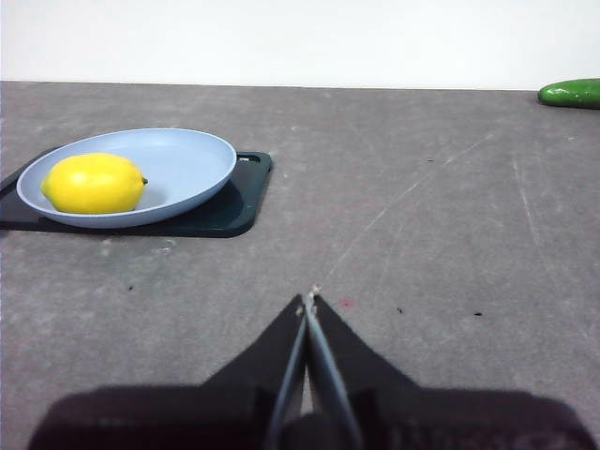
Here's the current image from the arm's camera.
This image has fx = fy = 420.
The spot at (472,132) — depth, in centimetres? Approx. 55.8 cm.
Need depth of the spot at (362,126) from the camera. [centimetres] Approx. 58.0 cm.
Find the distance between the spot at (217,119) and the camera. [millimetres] Approx. 604 mm.
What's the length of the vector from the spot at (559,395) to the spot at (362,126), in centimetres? Approx. 41.8 cm.
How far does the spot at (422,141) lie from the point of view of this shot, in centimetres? Approx. 53.5 cm.
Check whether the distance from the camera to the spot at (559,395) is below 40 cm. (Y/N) Y.
